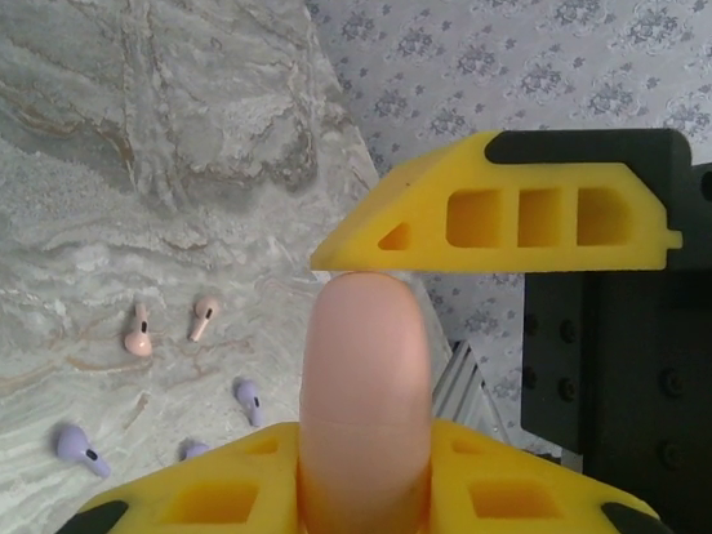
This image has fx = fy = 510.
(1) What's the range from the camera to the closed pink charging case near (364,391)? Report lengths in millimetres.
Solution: 68
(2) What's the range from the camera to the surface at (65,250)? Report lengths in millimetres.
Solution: 281
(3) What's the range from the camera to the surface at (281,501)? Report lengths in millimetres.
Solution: 64
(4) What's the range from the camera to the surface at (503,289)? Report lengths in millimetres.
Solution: 740
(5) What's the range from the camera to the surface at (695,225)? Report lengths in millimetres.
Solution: 90
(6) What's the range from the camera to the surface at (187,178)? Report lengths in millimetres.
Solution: 381
